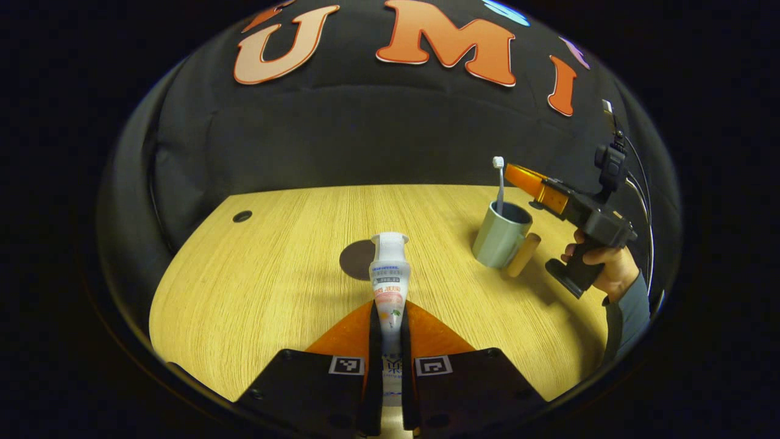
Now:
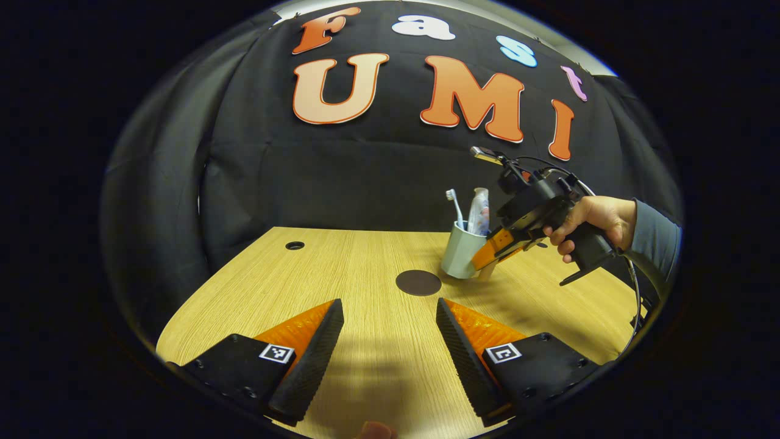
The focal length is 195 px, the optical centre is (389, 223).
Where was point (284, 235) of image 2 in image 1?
[236, 204]
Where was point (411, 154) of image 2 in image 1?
[366, 98]
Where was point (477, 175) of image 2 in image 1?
[457, 116]
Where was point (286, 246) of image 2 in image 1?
[234, 219]
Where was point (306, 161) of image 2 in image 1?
[250, 123]
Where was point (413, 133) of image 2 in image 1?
[368, 73]
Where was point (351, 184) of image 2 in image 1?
[299, 140]
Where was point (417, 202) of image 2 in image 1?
[378, 154]
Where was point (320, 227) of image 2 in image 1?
[275, 188]
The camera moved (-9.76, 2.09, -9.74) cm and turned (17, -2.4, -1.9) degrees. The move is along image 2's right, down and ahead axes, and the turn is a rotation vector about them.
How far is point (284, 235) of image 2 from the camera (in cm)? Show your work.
Match in image 1: (236, 204)
Lens distortion: too large to triangulate
Estimated depth ≈ 58.8 cm
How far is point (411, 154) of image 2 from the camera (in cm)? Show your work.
Match in image 1: (366, 98)
Lens distortion: too large to triangulate
Estimated depth ≈ 57.2 cm
